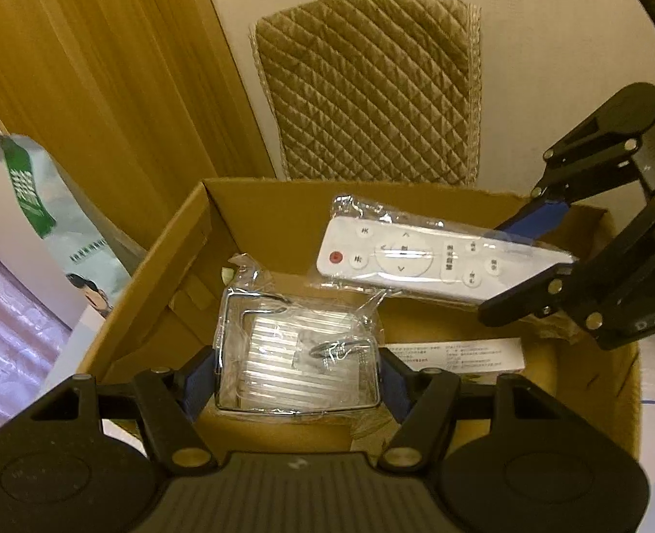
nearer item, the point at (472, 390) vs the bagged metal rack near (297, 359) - the point at (472, 390)
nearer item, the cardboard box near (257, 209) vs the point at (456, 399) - the point at (456, 399)
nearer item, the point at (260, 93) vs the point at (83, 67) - the point at (83, 67)
